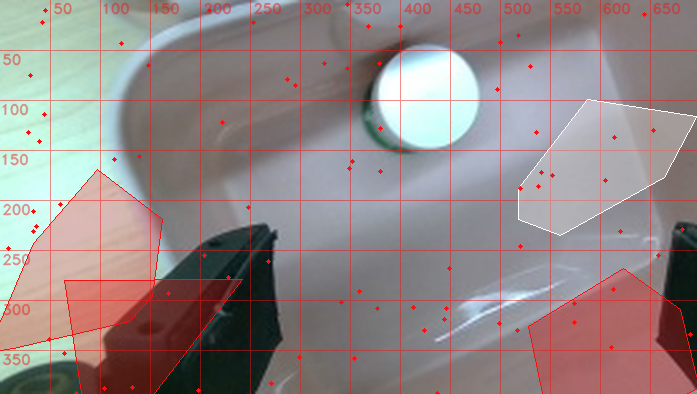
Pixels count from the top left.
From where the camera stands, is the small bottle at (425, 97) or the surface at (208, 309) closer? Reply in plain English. In the depth comparison of the small bottle at (425, 97) and the surface at (208, 309), the closer one is the surface at (208, 309).
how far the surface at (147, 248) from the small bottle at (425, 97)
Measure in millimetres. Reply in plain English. The straight-line distance between the surface at (147, 248) and the small bottle at (425, 97) is 141mm.
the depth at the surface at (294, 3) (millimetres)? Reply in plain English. The surface at (294, 3) sits 137mm from the camera.
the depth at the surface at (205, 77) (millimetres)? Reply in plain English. The depth of the surface at (205, 77) is 172mm.
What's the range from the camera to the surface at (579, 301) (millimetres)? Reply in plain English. The distance between the lens and the surface at (579, 301) is 275mm.
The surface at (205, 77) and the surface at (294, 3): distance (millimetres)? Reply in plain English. In the real scene, the surface at (205, 77) and the surface at (294, 3) are separated by 47mm, point to point.
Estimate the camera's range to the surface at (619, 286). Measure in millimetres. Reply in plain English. The surface at (619, 286) has a depth from the camera of 275mm.
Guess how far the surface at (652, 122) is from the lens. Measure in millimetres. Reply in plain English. The camera sees the surface at (652, 122) at a depth of 260mm.
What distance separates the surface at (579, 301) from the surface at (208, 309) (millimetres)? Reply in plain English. In the real scene, the surface at (579, 301) and the surface at (208, 309) are separated by 246mm, point to point.
